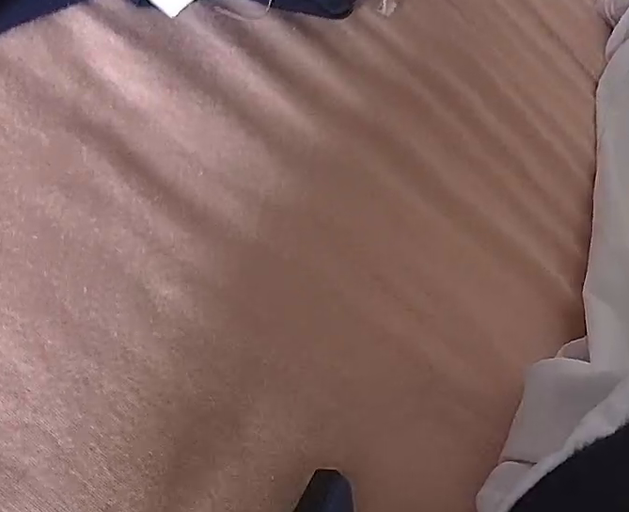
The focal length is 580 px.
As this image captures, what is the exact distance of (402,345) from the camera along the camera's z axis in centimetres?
15.0

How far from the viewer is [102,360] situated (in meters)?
0.114

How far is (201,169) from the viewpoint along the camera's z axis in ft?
0.469

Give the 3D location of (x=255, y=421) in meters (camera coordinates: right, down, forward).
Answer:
(-0.014, 0.036, 0.124)

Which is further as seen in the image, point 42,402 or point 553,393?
point 553,393

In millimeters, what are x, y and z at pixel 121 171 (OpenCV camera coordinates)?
(-47, -21, 133)

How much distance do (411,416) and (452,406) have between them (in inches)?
0.57

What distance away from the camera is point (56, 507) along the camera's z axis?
0.098 metres

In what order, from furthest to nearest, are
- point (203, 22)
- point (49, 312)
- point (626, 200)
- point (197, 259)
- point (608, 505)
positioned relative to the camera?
point (626, 200)
point (203, 22)
point (197, 259)
point (49, 312)
point (608, 505)

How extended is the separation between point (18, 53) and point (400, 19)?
0.135m

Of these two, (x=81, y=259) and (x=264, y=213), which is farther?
(x=264, y=213)

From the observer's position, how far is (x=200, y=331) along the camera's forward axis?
0.127m

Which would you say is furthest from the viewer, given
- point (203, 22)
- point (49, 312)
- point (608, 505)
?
point (203, 22)

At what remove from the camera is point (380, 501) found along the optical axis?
0.129 meters

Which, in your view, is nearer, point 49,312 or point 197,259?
point 49,312

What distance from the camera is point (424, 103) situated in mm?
192

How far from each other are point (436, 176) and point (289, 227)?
5.9cm

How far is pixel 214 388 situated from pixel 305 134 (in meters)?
0.076

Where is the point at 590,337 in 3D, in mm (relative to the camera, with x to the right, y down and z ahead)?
(90, 26, 173)

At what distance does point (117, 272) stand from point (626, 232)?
178 mm

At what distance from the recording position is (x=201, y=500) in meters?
0.112

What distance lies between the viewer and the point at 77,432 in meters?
0.106

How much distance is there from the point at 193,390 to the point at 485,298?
9.5cm
